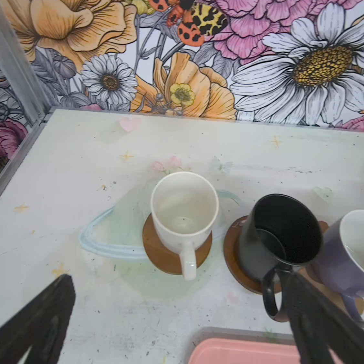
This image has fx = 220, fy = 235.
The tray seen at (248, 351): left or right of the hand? right
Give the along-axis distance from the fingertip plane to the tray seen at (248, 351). approx. 7.9 cm
